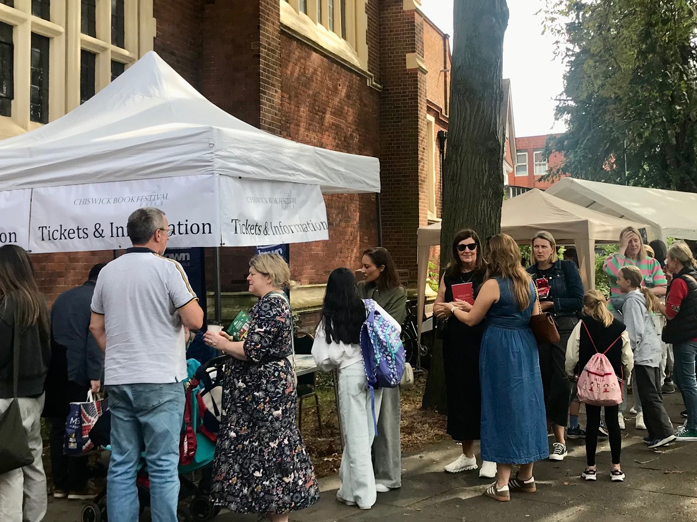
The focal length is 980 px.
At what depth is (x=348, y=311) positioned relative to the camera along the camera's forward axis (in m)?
6.11

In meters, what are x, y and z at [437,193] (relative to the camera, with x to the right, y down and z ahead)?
(2.17, -1.66, 23.65)

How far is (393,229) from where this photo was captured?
723 inches

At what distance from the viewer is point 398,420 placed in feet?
22.3

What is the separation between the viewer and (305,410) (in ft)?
34.1

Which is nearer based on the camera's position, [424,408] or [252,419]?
[252,419]

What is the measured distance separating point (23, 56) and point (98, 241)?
12.6ft

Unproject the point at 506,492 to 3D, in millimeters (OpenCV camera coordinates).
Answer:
(1030, 1497, 6417)

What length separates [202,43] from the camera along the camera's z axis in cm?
1315

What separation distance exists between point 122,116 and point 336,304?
2.73 meters

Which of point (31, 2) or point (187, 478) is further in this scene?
point (31, 2)

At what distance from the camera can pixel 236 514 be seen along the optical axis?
20.6 ft

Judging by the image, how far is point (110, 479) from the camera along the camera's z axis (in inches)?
199

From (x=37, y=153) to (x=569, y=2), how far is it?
37.1 ft

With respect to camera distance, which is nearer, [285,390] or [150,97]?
[285,390]

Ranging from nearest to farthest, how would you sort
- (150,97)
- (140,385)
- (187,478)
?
(140,385)
(187,478)
(150,97)

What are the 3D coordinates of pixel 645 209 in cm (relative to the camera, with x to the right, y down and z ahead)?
(449, -77, 1455)

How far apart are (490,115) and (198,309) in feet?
17.6

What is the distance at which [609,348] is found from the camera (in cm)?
702

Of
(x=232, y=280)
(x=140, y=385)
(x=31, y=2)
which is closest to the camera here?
(x=140, y=385)

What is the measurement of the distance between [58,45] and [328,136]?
6.29m

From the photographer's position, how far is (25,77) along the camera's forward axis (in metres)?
9.79

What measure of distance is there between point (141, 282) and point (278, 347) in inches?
34.2
